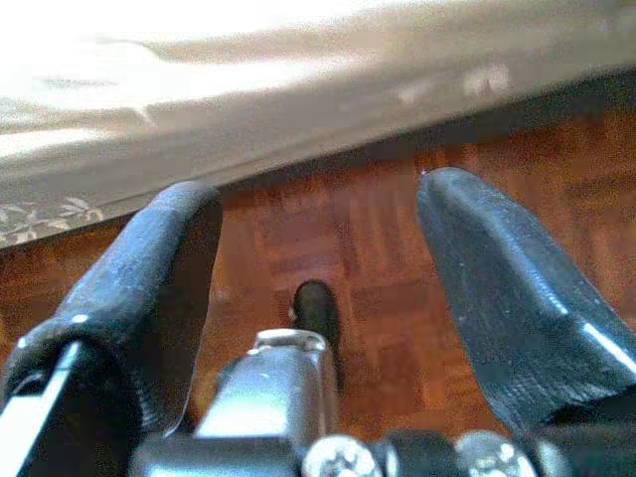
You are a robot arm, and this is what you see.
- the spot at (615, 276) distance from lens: 25.7 inches
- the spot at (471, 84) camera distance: 14.6 inches
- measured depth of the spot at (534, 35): 12.1 inches
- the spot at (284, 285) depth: 27.1 inches
